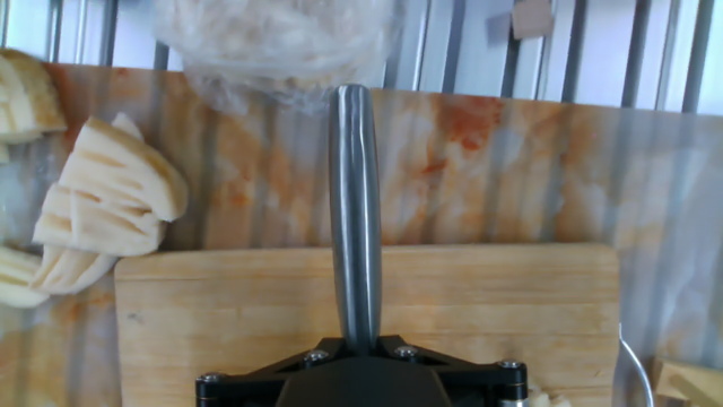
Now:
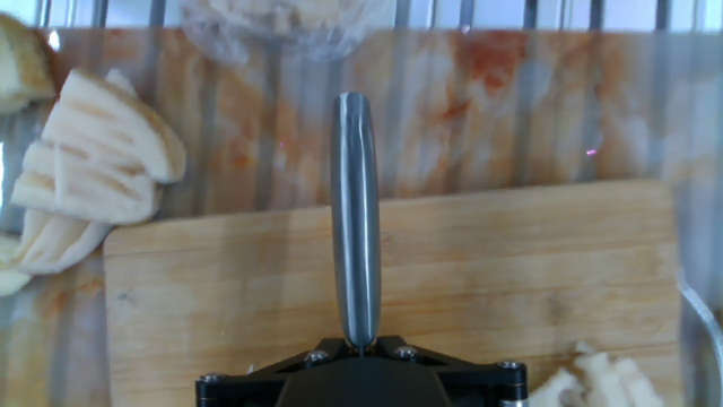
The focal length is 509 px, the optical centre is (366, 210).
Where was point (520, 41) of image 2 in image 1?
[496, 108]
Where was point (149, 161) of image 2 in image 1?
[155, 203]
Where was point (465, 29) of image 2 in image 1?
[447, 95]
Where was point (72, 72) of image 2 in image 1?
[86, 125]
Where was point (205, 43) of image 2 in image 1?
[207, 95]
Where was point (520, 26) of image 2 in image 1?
[497, 95]
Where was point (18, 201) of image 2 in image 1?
[39, 240]
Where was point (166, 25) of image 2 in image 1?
[170, 69]
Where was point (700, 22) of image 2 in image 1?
[663, 101]
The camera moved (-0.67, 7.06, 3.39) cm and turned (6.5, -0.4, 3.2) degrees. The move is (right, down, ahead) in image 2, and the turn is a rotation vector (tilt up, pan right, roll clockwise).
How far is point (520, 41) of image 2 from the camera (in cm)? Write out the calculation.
Match in image 1: (496, 108)
Lens distortion: small
Corrected for the turn = (496, 108) rotated by (-6.5, 0.4, -3.2) degrees = (493, 160)
Parallax in y = 160 - 41 = 119 px
Pixels from centre = 160 - 210 = -50 px
Depth = (focal length · move down - pixels from centre · move ahead) / parallax = (509 · 7.06 - (-50) · 3.39) / 119 = (3593.54 - (-169.5)) / 119 = 3763.04 / 119 = 31.6 cm
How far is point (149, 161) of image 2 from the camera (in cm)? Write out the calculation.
Match in image 1: (155, 203)
Lens distortion: small
Corrected for the turn = (155, 203) rotated by (-6.5, 0.4, -3.2) degrees = (159, 273)
Parallax in y = 273 - 161 = 112 px
Pixels from centre = 273 - 210 = 63 px
Depth = (focal length · move down - pixels from centre · move ahead) / parallax = (509 · 7.06 - 63 · 3.39) / 112 = (3593.54 - 213.57) / 112 = 3379.97 / 112 = 30.2 cm
